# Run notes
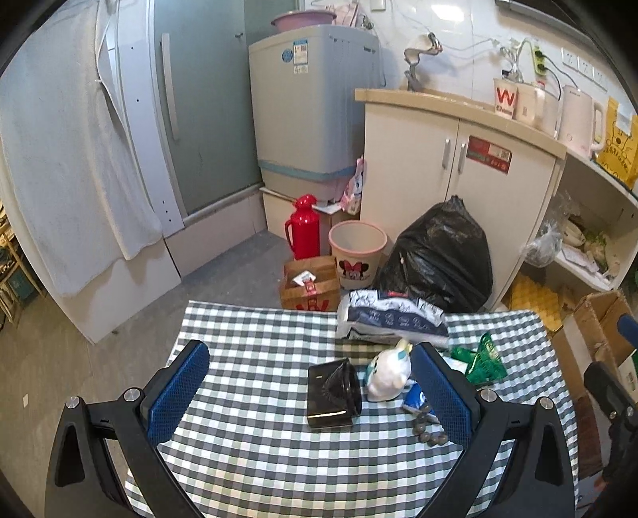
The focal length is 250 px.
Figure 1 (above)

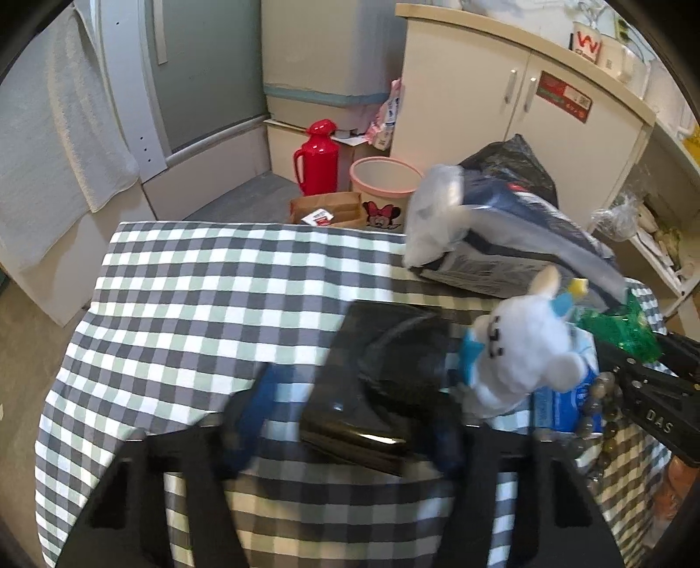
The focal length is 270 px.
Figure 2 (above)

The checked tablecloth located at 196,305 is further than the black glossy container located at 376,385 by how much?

43 mm

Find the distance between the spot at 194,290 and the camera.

142 mm

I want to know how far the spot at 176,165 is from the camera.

803 mm

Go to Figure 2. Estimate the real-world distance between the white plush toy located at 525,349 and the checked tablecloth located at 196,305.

162 mm

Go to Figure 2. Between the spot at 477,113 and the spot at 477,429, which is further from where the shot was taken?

The spot at 477,113

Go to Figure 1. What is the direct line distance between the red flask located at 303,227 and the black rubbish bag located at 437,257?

521 mm

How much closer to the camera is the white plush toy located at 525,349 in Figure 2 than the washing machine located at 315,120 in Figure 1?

707 mm

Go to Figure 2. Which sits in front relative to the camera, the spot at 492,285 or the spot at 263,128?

The spot at 492,285

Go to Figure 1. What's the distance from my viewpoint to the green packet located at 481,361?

223 mm

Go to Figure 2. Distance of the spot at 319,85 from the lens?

667 mm

